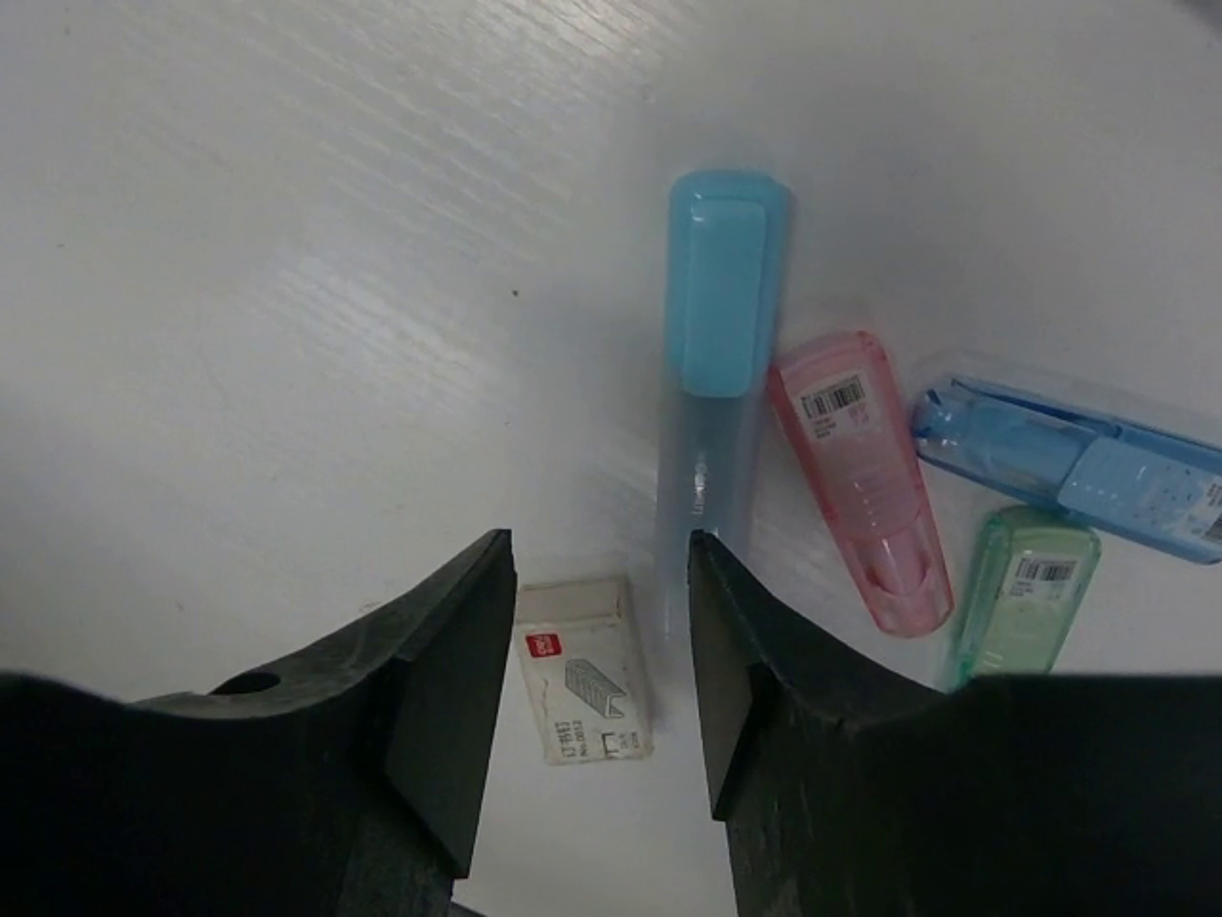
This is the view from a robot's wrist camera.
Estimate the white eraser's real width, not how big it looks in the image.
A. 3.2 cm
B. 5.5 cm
A
